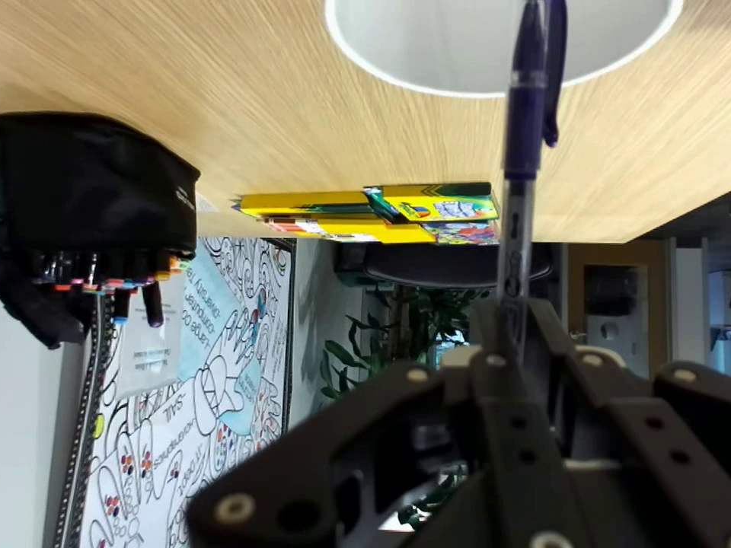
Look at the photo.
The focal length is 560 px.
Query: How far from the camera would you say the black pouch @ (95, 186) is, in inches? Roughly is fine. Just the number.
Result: 21
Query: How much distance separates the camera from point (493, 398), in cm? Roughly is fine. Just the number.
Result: 10
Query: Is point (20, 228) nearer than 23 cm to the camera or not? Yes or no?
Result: No
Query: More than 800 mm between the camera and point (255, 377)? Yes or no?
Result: Yes
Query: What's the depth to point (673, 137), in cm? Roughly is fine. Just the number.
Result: 50
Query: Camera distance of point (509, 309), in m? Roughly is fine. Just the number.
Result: 0.15
